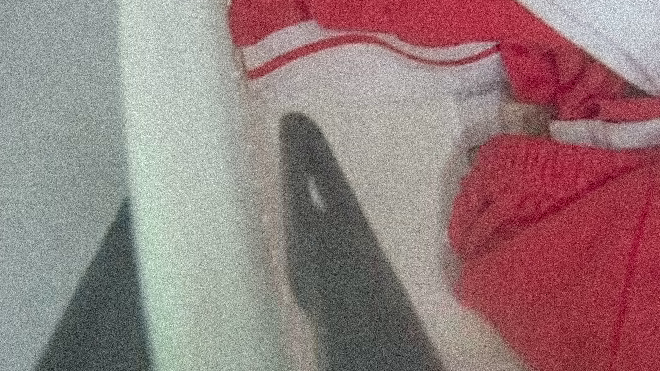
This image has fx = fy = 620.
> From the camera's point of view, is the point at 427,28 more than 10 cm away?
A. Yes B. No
A. Yes
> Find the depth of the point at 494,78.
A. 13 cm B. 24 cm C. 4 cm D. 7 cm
B. 24 cm
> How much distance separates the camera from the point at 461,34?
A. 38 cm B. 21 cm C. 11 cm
B. 21 cm
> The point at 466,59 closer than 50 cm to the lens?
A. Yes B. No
A. Yes
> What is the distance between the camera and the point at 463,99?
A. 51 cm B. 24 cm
B. 24 cm
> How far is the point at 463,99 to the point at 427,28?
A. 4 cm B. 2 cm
A. 4 cm
